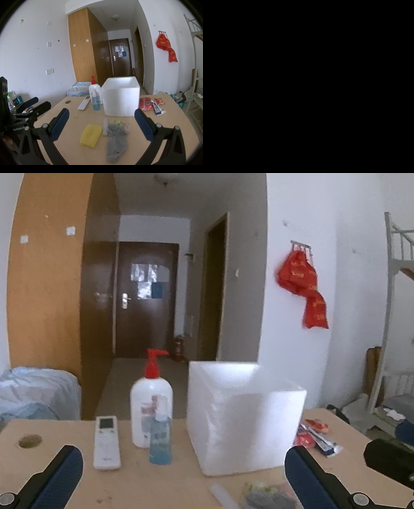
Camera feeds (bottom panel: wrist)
Tell me whether the pump bottle @ 151,402 is closer to the camera than the small white strip @ 230,505. Format: JSON
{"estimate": false}
So how far away from us is the white remote @ 107,447 in this picture? Measure in millimeters. Format: JSON
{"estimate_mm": 392}
I want to know how far the crumpled greenish cloth @ 259,487 is from the camera. Measure in millimeters. Format: JSON
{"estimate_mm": 320}
Please report the distance between the lens and the blue spray bottle @ 160,437. Measure in millimeters. Format: JSON
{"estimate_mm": 389}
From the camera, how far is the white foam box @ 244,416? Measure in millimeters. Format: JSON
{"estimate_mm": 359}
What depth does the camera see point 295,275 at? Measure in millimeters. Format: JSON
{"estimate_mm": 1598}
Is point 34,235 set back farther from the camera than point 254,462? Format: JSON
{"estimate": true}
